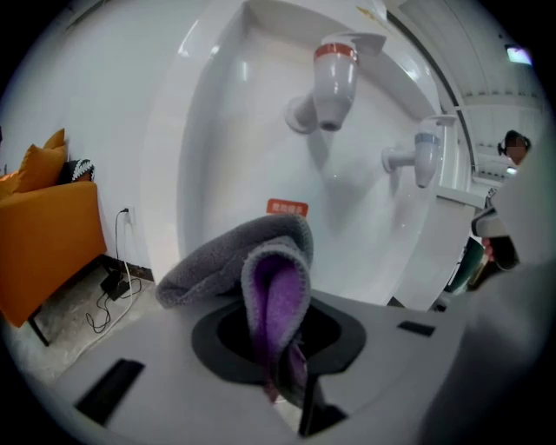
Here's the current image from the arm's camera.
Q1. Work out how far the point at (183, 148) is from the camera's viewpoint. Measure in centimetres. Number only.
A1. 33.3

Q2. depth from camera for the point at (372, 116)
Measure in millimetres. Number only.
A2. 463

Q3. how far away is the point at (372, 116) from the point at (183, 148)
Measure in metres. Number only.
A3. 0.841

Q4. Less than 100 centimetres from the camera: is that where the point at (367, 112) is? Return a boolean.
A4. True

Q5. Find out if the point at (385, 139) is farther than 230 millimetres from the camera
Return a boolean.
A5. True

